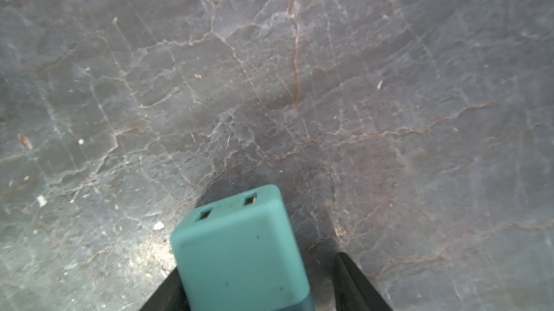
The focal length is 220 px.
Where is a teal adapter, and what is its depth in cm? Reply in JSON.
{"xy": [242, 273], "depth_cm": 7.2}
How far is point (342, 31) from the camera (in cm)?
8.7
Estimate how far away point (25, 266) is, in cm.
10.2
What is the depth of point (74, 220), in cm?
9.9
